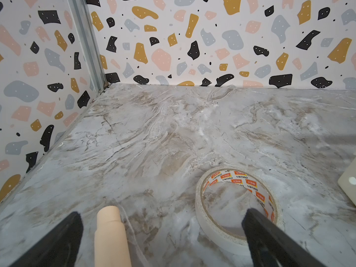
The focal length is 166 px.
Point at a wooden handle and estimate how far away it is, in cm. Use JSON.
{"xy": [109, 235], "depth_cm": 16.8}
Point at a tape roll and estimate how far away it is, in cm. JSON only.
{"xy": [236, 202], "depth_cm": 21.3}
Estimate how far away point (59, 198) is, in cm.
22.9
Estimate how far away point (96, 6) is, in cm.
42.4
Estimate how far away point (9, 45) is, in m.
0.283
